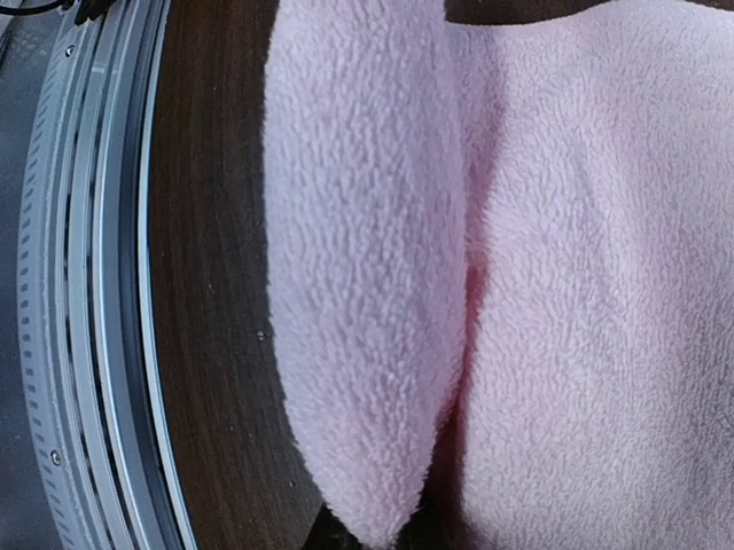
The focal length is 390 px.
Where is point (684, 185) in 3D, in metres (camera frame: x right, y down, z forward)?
(0.070, -0.020, 0.066)

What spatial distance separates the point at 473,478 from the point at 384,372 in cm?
3.2

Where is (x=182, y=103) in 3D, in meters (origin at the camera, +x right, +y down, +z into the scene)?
(-0.082, -0.073, 0.144)

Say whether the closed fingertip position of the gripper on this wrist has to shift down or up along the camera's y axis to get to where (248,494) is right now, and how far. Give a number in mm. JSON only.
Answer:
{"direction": "down", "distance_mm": 25}

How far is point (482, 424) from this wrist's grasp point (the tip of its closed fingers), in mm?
38

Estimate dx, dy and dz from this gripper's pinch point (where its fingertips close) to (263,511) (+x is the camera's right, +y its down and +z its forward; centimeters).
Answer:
(-4.1, 3.1, 2.5)

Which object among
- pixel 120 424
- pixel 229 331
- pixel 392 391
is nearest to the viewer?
pixel 392 391

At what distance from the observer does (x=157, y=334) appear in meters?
0.139

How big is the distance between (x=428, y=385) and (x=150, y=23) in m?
0.233

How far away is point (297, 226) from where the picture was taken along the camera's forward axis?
0.209 ft

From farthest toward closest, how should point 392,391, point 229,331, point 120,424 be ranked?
1. point 120,424
2. point 229,331
3. point 392,391

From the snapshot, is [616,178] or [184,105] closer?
[616,178]

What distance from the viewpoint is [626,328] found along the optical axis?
0.070 meters

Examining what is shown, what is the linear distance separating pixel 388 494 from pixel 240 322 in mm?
81

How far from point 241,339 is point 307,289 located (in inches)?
2.81

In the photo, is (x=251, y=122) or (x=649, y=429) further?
(x=251, y=122)

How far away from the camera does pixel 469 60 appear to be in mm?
85

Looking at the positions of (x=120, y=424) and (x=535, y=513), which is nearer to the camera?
(x=535, y=513)

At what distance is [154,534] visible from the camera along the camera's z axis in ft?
0.464

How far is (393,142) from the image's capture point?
0.062m

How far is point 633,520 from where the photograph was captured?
61 millimetres

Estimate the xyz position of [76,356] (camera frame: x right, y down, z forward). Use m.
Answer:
(-0.155, 0.044, 0.160)

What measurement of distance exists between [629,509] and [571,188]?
0.241 ft

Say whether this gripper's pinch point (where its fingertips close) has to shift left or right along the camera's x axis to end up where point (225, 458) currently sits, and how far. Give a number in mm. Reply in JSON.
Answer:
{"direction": "left", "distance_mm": 55}

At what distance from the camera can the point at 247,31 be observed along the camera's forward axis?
5.32 inches

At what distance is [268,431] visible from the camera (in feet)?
0.387

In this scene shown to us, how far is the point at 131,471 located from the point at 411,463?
159mm
